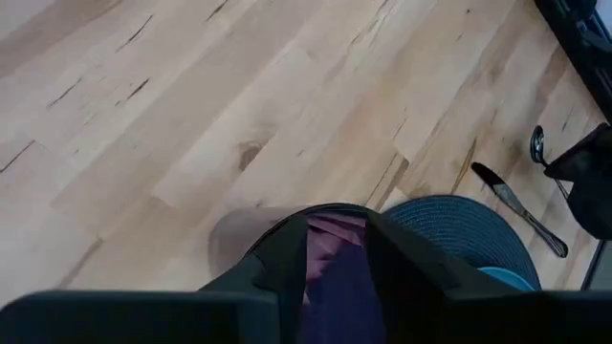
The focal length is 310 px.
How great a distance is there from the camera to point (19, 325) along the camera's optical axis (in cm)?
3.5

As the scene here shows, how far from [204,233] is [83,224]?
0.08 metres

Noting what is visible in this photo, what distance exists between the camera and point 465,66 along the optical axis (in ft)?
1.23

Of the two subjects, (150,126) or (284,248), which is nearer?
(284,248)

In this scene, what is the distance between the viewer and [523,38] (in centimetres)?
42.2

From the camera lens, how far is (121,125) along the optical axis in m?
0.23

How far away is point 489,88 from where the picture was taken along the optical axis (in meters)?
0.39

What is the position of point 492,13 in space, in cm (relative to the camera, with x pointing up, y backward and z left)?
(20.9, -39.8, -23.9)

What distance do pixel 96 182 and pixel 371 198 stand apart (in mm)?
237

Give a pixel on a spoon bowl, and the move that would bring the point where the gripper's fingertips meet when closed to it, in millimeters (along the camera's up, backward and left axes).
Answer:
(538,144), offset (61, -316, -310)

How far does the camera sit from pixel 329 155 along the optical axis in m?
0.30

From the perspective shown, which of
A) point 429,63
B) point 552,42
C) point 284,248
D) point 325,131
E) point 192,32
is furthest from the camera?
point 552,42

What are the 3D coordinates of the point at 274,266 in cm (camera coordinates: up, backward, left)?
(-2.0, -6.7, 0.7)

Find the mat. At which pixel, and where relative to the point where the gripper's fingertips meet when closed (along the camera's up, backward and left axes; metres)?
(459, 229), offset (-0.045, -0.250, -0.166)

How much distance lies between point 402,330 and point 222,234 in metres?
0.20

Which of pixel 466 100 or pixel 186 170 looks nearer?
pixel 186 170

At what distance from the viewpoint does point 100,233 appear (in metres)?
0.22

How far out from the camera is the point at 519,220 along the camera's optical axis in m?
0.41

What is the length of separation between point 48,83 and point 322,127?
21.0 centimetres
